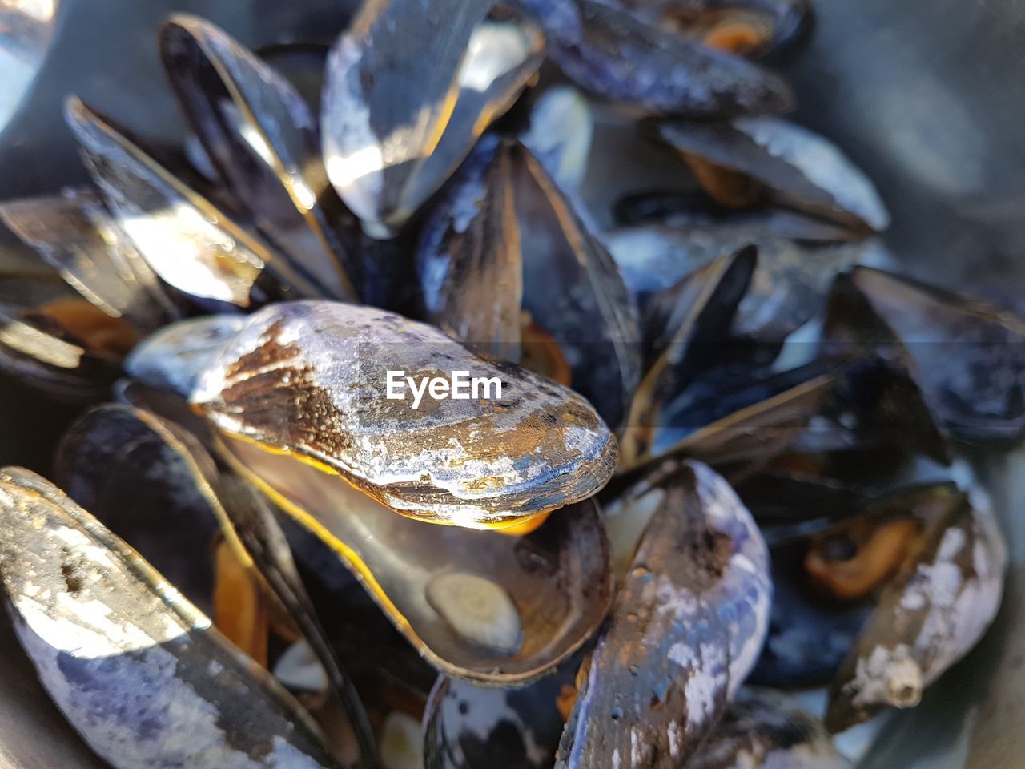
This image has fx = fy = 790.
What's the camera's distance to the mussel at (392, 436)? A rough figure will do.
0.11m
